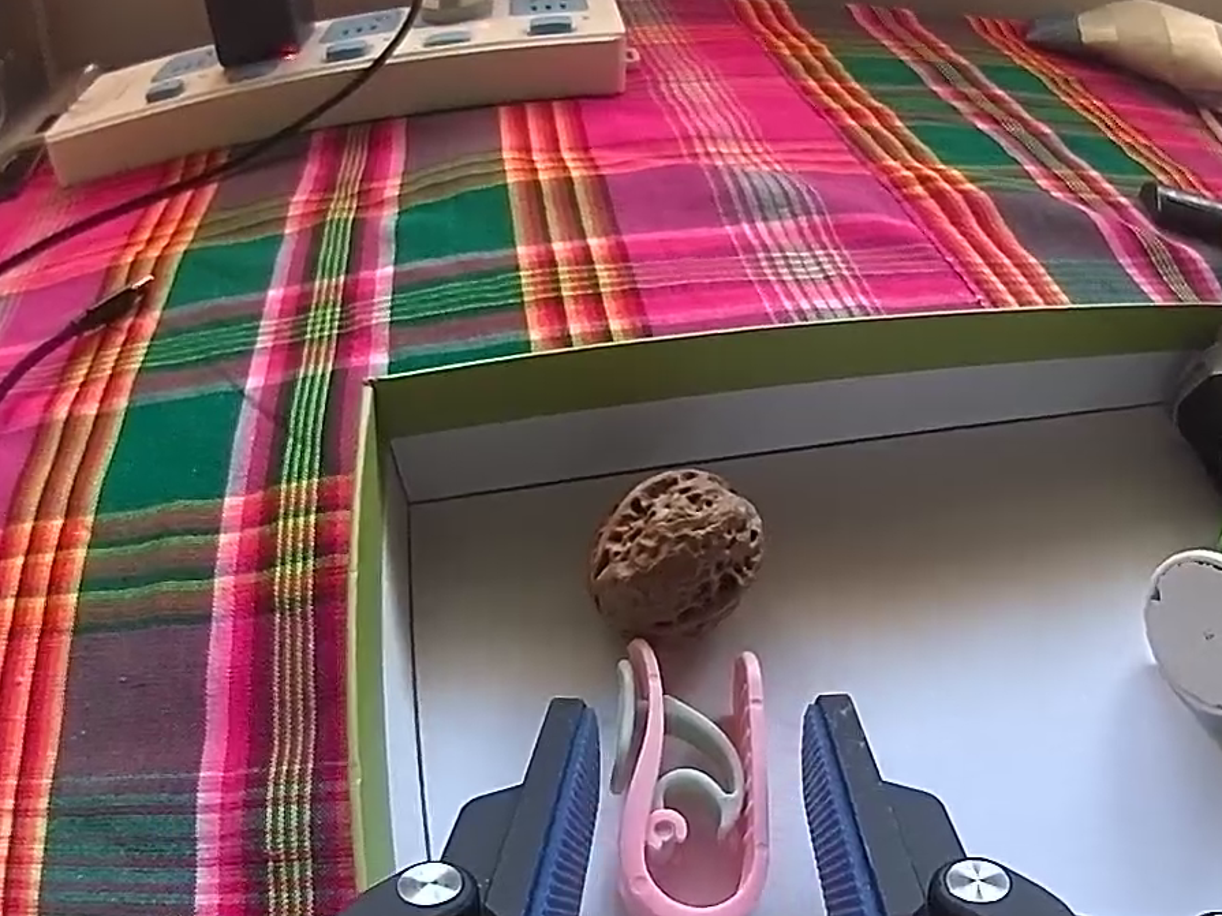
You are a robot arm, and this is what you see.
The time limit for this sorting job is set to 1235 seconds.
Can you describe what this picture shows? A gripper with dark jaws reaches over a pink clip and a brown pitted object in a shallow white-lined box, which sits on a colorful plaid cloth with a power strip and cables.
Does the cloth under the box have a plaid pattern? Yes, the cloth has a colorful plaid pattern.
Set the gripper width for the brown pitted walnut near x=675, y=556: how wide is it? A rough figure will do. around 0.03m
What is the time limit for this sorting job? 1235 seconds
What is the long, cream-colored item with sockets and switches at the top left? A power strip
